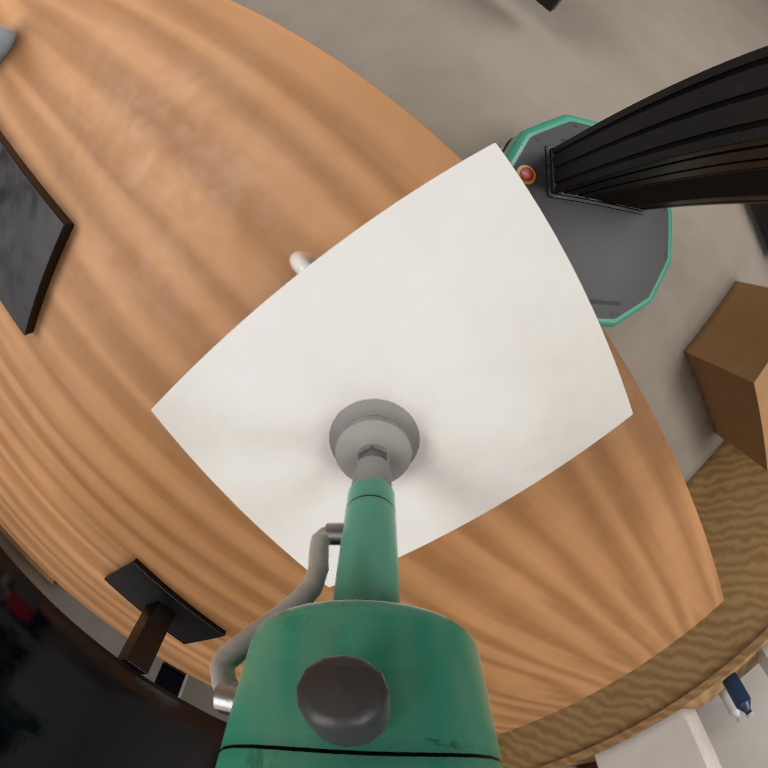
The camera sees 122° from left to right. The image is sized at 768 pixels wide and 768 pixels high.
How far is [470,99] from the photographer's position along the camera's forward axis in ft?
2.66

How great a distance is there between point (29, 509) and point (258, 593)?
487mm

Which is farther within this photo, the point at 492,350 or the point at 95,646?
the point at 95,646

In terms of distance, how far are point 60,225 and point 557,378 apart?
18.41 inches

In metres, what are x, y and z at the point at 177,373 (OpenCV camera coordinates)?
(-0.207, -0.011, 0.321)

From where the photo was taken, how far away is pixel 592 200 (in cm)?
67.7

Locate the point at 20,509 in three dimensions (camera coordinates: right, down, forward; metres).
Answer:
(-0.706, 0.244, 0.412)

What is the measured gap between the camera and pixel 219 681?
0.177 feet

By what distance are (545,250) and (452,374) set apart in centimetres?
7.2

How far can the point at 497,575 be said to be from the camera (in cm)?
41.5

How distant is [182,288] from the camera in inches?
11.55

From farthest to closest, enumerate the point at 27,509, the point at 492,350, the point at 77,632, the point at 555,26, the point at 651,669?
the point at 651,669, the point at 555,26, the point at 27,509, the point at 77,632, the point at 492,350

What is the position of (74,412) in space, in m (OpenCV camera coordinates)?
(-0.393, 0.036, 0.338)

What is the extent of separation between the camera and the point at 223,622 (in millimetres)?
465

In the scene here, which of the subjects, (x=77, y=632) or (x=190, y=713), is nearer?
(x=77, y=632)

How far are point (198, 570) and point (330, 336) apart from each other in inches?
18.00

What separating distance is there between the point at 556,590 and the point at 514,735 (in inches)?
56.01

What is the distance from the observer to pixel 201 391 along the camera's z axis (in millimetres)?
167

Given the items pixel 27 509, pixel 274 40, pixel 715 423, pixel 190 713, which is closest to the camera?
pixel 274 40

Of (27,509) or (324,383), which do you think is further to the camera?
(27,509)

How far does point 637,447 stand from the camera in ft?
1.15

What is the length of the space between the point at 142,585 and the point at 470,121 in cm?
133.4

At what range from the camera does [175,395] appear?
16.8 cm
